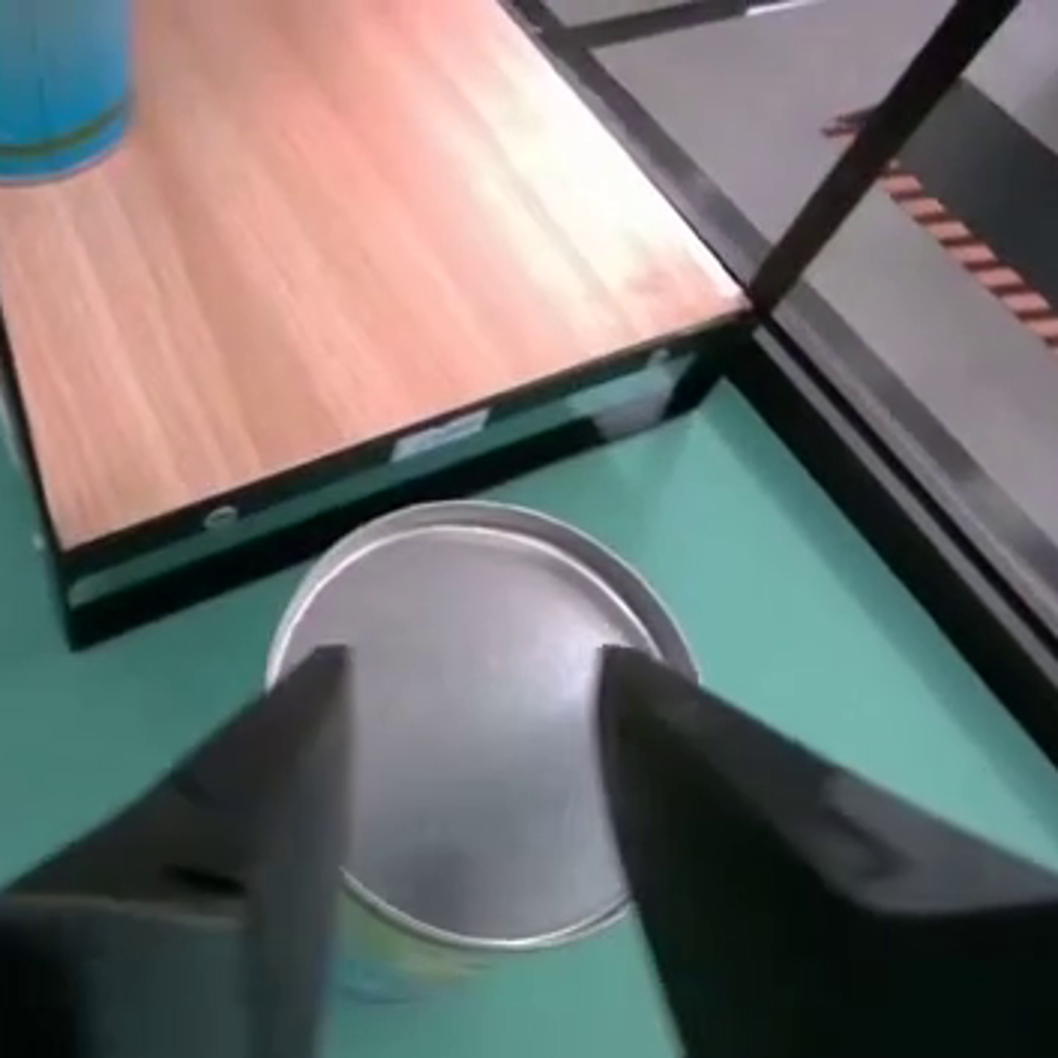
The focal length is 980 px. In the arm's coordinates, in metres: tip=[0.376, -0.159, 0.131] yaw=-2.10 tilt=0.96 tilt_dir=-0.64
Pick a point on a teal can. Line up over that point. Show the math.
Teal can: at (34, 49)
Spot straight below the gripper: (453, 780)
Offset right in the image ≈ -0.092 m
Offset up in the image ≈ 0.173 m
Image right, in the arm's axes = (cos(yaw), sin(yaw)) = (cos(-2.10), sin(-2.10)) = (-0.505, -0.863)
Image up, in the arm's axes = (-sin(yaw), cos(yaw)) = (0.863, -0.505)
Move = offset right × image right + offset up × image up = -0.092 × (-0.505, -0.863) + 0.173 × (0.863, -0.505) = (0.196, -0.008) m
Goal = tip + move = (0.376, -0.159) + (0.196, -0.008) = (0.572, -0.167) m
Distance to move = √(0.196² + (-0.008)²) = 0.196 m
Already lined up (within 0.02 m)? 0.196 ≥ 0.02, so no
